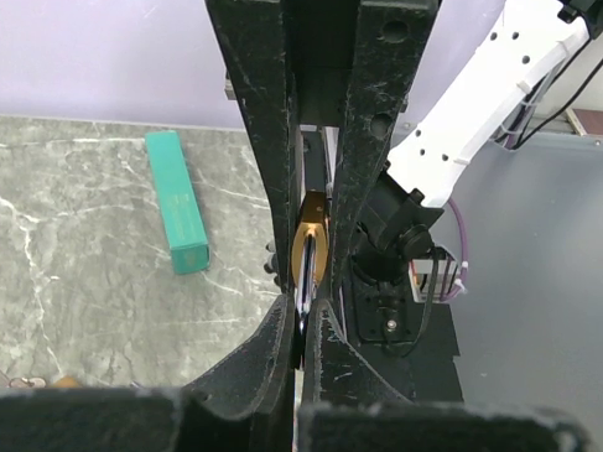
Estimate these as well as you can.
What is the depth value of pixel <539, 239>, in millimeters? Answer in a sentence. Relative to the camera, pixel <539, 239> sits at a depth of 641 mm.
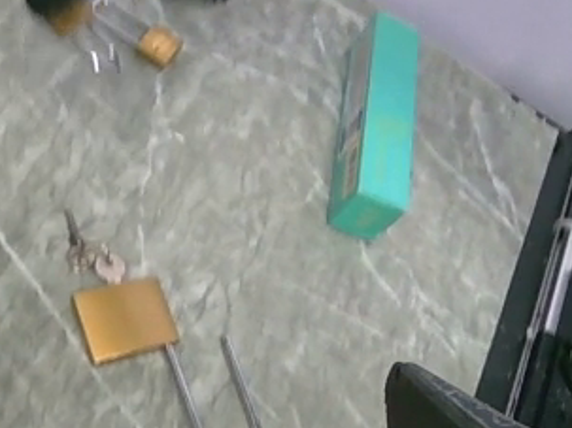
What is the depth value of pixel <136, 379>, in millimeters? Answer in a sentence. Relative to the camera, pixel <136, 379> sits at a depth of 434 mm.
